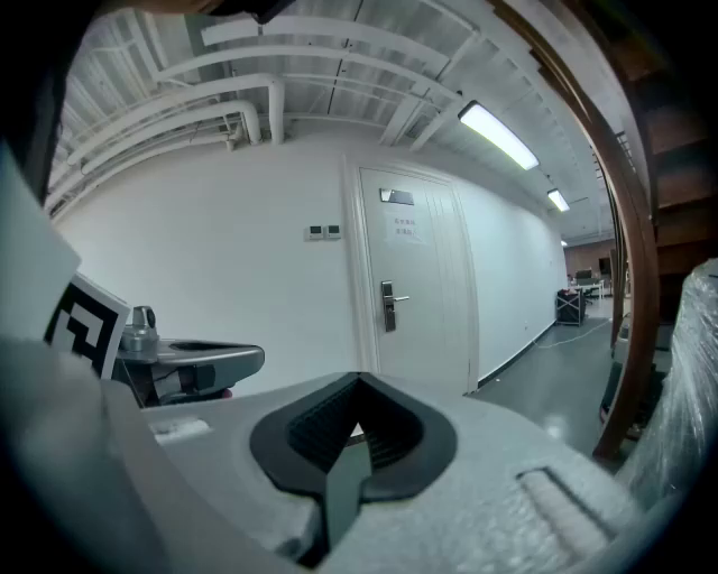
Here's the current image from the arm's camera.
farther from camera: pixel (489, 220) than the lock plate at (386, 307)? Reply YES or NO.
YES
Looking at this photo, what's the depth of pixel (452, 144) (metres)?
1.333 m
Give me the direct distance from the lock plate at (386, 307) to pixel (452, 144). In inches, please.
71.7 in
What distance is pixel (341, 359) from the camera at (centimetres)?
96.1 cm
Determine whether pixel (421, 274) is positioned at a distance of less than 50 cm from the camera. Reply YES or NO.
NO
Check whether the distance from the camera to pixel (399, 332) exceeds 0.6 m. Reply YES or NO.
YES
